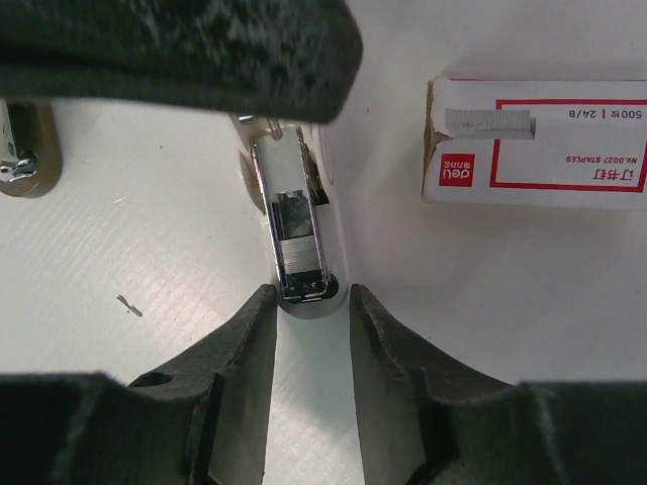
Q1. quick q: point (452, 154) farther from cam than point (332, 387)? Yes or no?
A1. no

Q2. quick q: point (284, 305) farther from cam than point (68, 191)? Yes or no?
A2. no

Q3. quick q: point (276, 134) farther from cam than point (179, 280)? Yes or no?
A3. no

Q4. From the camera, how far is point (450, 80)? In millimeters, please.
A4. 131

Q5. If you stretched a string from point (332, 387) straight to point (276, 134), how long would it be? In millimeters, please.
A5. 88

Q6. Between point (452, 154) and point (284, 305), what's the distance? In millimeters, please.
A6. 72

